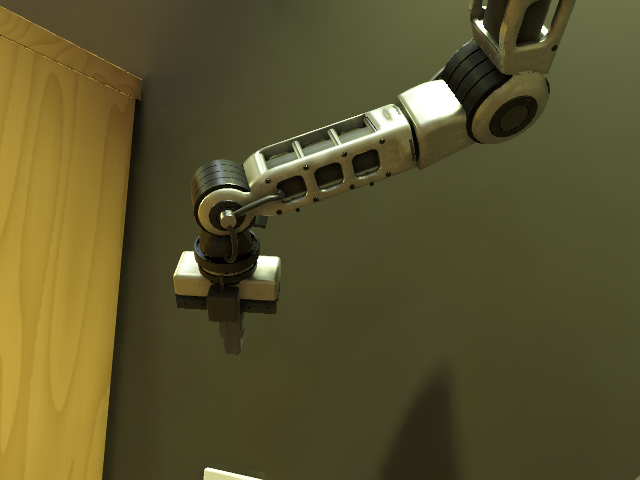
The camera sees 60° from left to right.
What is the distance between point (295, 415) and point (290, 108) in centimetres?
42.2

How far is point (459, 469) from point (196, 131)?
593 millimetres

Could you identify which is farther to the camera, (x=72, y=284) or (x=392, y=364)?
(x=72, y=284)

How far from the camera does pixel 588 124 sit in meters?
0.629

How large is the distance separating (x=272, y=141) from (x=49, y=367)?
43.3 cm

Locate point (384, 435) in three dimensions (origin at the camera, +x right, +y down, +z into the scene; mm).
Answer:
(80, 241, 688)

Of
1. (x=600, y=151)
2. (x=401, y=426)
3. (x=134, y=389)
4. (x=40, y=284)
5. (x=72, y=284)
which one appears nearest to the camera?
(x=600, y=151)

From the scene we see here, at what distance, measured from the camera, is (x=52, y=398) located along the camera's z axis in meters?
0.757

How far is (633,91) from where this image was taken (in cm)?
61.4

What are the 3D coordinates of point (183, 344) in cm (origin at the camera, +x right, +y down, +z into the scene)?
(-20.1, 15.4, 82.3)

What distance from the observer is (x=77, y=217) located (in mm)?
790

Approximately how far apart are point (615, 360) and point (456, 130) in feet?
0.994

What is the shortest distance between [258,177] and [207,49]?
0.422m

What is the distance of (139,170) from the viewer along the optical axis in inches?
35.09

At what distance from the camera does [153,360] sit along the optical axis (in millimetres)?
842

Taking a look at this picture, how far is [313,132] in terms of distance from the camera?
0.563 m

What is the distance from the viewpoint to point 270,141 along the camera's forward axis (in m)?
0.797

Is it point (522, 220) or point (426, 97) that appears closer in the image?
point (426, 97)

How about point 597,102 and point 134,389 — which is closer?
point 597,102

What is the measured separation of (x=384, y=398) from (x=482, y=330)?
148 mm

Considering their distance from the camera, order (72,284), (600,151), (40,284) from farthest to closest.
(72,284) > (40,284) > (600,151)

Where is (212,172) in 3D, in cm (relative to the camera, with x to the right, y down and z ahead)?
(-10.4, -6.5, 54.0)

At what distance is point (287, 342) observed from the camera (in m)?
0.754
